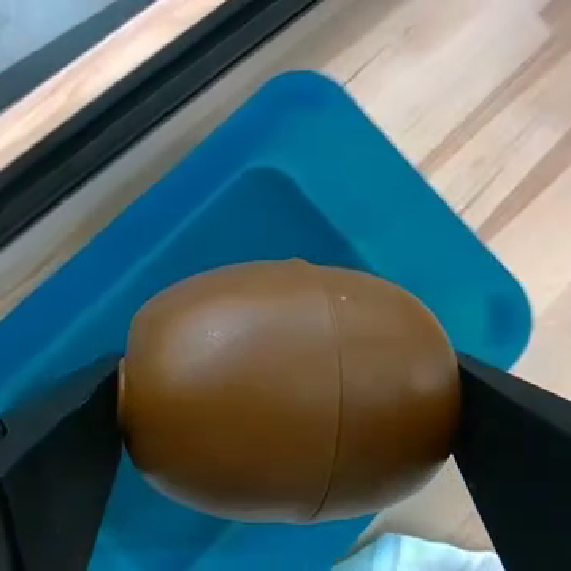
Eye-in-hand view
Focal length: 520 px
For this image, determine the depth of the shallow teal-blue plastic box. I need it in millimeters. 204 mm or so.
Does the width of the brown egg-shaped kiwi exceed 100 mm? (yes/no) no
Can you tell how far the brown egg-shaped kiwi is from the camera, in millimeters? Estimated at 81 mm.
